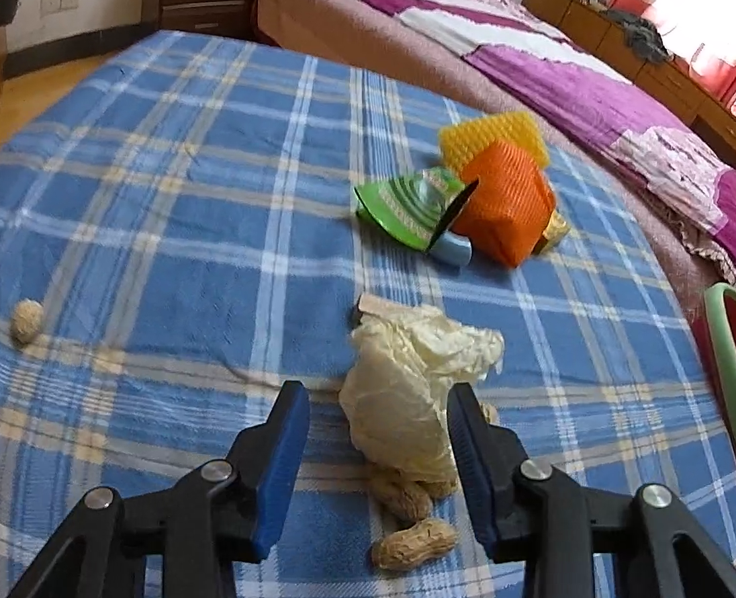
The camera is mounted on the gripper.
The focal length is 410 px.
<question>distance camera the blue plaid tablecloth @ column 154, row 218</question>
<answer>19.6 cm.</answer>
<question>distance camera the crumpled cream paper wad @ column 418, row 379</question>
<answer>13.5 cm.</answer>
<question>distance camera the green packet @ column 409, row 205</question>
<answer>23.2 cm.</answer>
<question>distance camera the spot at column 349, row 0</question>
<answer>103.7 cm.</answer>
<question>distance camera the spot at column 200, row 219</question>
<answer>20.5 cm.</answer>
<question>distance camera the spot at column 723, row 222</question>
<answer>59.5 cm.</answer>
